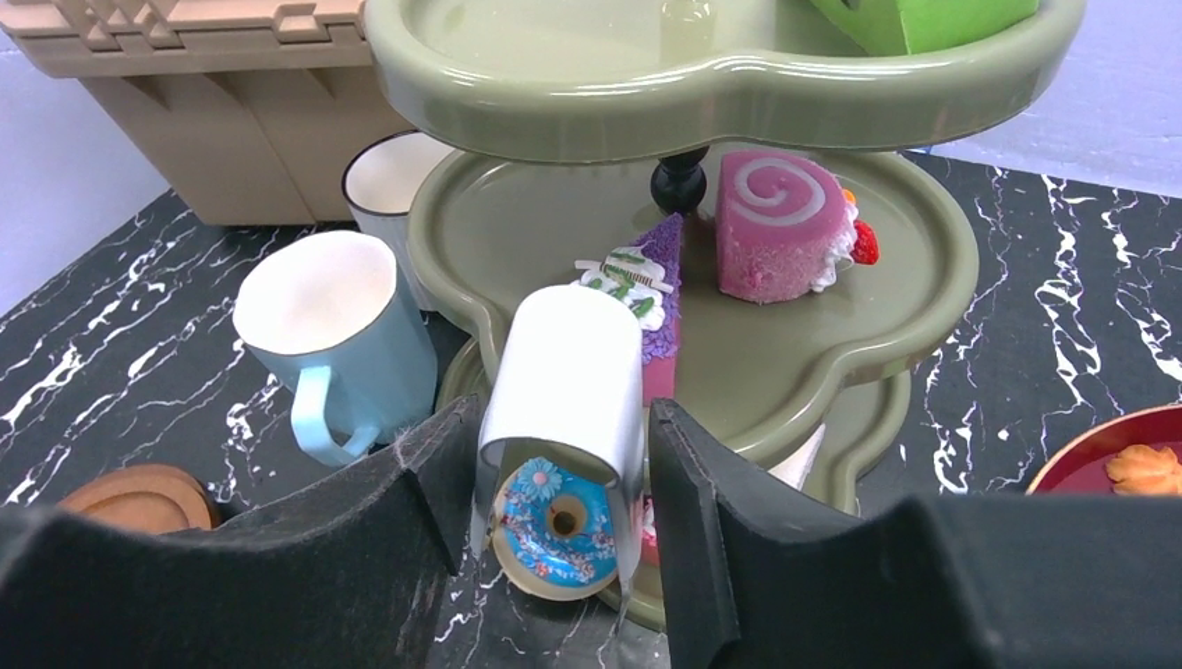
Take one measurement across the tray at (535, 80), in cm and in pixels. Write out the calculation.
Actual size ~ 15.2 cm
Opposite edges: (384, 81), (1050, 81)
Apparent size = 1050 - 384 = 666 px
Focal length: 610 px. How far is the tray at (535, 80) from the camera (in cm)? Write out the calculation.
Distance = focal length * actual size / apparent size = 610 * 15.2 / 666 = 13.9 cm
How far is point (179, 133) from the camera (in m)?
0.416
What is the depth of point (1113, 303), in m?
0.392
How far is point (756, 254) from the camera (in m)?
0.226
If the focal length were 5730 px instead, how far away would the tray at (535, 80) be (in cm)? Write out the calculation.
Distance = focal length * actual size / apparent size = 5730 * 15.2 / 666 = 130.8 cm
